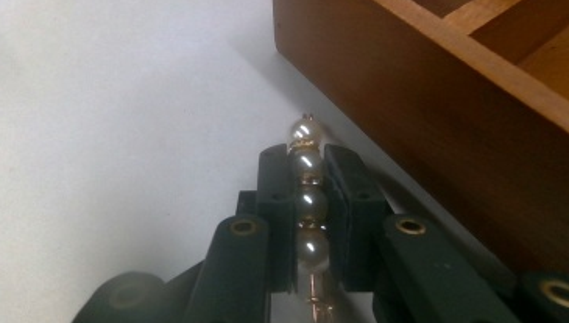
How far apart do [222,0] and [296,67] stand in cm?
6.0

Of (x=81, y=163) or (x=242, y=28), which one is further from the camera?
(x=242, y=28)

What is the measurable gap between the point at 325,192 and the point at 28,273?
0.096 metres

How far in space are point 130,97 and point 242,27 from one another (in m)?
0.060

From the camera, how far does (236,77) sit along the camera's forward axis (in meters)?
0.141

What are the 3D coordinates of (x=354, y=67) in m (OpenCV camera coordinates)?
(0.022, -0.030, 0.107)

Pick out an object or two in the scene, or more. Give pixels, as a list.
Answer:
- gold-toned strand (304, 200)

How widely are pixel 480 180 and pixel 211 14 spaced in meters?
0.135

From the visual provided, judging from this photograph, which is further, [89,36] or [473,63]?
[89,36]

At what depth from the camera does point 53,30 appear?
0.160 meters

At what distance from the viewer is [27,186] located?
11.9 cm

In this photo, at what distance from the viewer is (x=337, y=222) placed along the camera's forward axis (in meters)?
0.081

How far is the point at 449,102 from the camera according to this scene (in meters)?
0.083

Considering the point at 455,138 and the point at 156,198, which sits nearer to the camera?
the point at 455,138

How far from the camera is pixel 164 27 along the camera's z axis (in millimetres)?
157

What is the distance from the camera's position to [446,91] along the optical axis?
3.24 inches

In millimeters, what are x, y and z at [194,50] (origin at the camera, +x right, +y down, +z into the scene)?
(-40, -50, 149)

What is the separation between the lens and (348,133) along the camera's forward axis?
0.125 meters
